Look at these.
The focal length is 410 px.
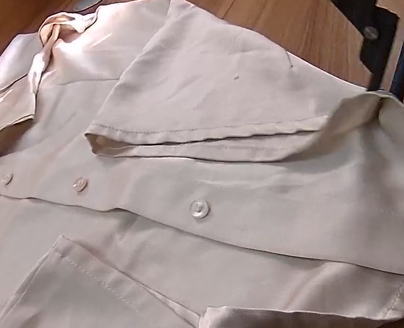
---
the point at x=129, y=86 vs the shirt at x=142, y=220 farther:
the point at x=129, y=86
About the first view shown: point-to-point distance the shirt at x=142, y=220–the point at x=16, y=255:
0.099 m
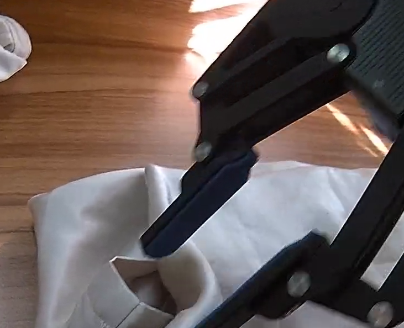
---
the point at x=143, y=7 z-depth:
0.443 m
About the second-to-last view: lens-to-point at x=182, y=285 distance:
0.198 m
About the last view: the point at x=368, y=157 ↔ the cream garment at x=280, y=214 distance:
0.252 m
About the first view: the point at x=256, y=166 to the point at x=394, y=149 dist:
0.077 m
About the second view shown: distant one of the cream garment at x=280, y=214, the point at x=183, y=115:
the point at x=183, y=115
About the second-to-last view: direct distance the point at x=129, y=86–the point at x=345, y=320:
0.257 m
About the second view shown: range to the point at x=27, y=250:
0.226 m
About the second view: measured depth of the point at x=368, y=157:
0.475 m
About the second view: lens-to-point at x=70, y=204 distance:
0.228 m
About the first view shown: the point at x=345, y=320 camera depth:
0.142 m
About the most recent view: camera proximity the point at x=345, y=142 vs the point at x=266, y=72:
the point at x=266, y=72
